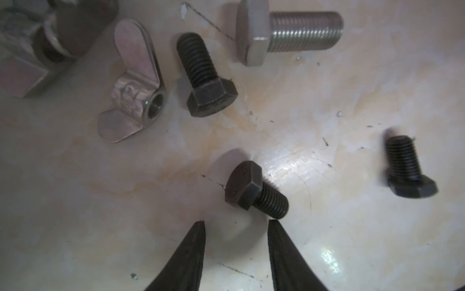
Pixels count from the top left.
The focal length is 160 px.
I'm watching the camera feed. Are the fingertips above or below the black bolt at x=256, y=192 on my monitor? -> below
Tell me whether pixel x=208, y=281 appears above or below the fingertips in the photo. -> below
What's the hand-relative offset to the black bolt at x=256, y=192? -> right: 0.4 inches, up: 1.3 inches and back: 0.2 inches
